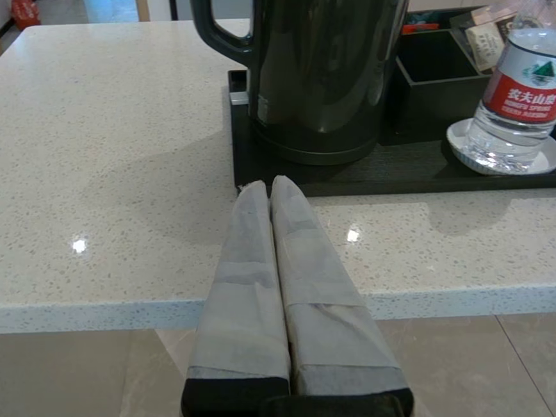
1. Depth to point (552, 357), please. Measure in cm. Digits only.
122.6
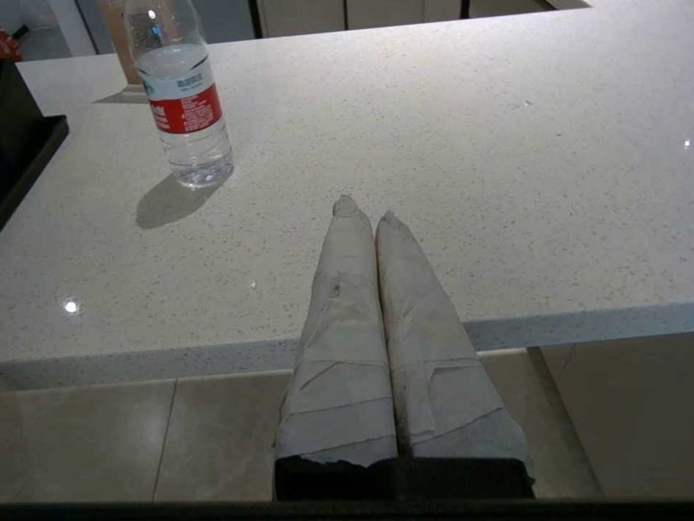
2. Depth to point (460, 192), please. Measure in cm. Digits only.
43.2
